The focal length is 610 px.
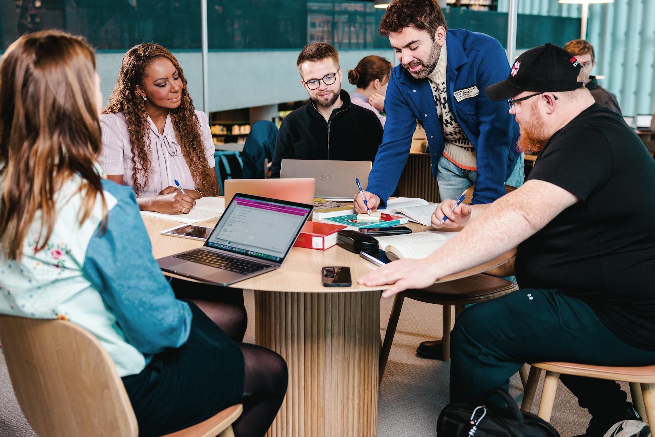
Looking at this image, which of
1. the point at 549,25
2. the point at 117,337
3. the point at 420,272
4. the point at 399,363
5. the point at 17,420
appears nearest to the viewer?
the point at 117,337

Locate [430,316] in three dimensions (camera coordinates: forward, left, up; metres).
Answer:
(3.43, -0.57, -0.55)

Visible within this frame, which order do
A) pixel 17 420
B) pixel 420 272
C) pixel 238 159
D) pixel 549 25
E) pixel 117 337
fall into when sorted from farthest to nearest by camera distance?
1. pixel 549 25
2. pixel 238 159
3. pixel 17 420
4. pixel 420 272
5. pixel 117 337

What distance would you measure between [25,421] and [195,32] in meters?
4.03

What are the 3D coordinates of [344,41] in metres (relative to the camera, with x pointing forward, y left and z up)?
(8.53, -0.24, 2.46)

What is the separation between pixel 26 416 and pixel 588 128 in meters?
1.53

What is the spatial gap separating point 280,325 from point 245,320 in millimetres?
138

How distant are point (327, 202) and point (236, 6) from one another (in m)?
4.68

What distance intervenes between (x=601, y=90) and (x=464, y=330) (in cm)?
397

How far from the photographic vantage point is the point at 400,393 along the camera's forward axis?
8.37ft

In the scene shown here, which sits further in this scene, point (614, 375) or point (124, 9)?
point (124, 9)

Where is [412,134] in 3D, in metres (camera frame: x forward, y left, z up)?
(2.77, -0.38, 0.38)

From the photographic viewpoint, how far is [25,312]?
45.7 inches

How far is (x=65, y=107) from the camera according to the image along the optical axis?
3.78ft

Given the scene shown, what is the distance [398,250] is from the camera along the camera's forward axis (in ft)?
5.79

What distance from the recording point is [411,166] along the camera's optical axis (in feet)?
17.9

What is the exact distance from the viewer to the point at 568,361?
65.4 inches

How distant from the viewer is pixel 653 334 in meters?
1.61

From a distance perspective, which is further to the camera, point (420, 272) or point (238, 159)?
point (238, 159)

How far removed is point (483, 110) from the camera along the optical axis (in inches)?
98.2

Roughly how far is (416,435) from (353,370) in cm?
44

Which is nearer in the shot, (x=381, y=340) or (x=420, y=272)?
(x=420, y=272)

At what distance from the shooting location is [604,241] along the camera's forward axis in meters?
1.62
